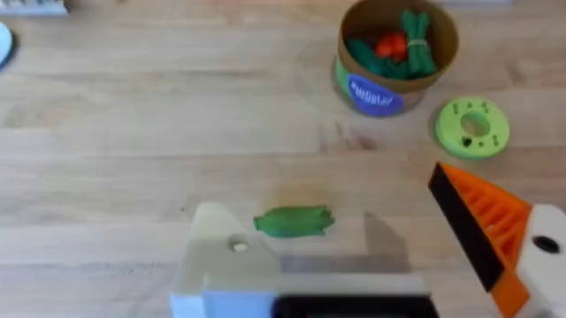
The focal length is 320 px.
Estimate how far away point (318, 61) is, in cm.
47.9
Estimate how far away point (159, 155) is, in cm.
42.9
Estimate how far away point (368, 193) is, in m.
0.406
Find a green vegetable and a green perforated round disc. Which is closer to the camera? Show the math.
Green vegetable: pixel (294, 222), depth ≈ 36.5 cm
Green perforated round disc: pixel (473, 128), depth ≈ 43.1 cm
Compare the depths: 36.5 < 43.1
Answer: green vegetable
